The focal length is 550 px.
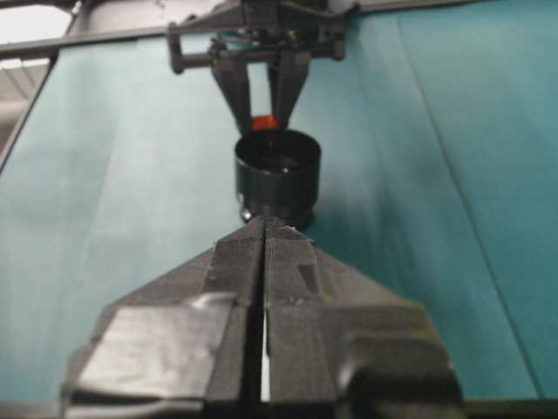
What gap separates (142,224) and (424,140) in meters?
0.289

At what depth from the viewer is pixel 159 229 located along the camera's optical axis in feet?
1.630

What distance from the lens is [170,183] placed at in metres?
0.541

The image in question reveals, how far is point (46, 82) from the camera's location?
0.712 meters

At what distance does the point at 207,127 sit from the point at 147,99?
0.106 m

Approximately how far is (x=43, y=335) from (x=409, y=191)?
335 mm

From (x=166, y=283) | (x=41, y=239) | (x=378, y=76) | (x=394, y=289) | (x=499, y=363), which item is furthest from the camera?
(x=378, y=76)

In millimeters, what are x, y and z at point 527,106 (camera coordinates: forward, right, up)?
(578, 254, 137)

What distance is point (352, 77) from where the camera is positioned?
0.651 metres

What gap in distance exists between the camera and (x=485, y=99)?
0.595 m

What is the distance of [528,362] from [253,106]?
405 mm

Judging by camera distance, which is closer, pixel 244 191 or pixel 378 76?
pixel 244 191

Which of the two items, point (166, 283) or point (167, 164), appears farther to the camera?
point (167, 164)

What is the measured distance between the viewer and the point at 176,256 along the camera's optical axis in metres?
0.471

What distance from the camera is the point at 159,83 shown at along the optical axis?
2.241ft

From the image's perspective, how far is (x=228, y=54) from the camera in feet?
1.359

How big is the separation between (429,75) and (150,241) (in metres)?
0.379

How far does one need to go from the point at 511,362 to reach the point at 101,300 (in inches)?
12.44

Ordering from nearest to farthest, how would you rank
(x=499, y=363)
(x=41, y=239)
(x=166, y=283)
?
(x=166, y=283) → (x=499, y=363) → (x=41, y=239)

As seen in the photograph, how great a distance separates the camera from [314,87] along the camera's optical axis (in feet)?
2.108

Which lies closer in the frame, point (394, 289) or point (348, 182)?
point (394, 289)

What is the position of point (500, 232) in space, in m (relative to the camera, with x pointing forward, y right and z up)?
(0.457, 0.177, 0.002)

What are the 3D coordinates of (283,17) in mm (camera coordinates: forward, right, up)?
(408, -5, 164)
